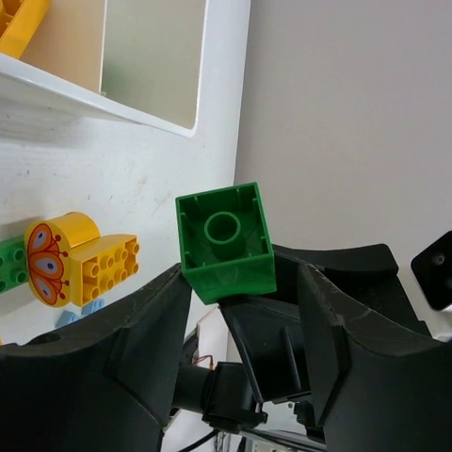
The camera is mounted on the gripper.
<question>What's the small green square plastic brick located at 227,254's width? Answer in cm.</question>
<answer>Around 3.3 cm.</answer>
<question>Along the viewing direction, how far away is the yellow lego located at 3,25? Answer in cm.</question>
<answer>Around 19.1 cm.</answer>
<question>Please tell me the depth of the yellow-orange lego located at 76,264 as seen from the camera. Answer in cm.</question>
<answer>Around 22.5 cm.</answer>
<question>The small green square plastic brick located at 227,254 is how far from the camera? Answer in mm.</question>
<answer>Around 143 mm.</answer>
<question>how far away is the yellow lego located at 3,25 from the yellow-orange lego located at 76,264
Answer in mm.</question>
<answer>Around 134 mm.</answer>
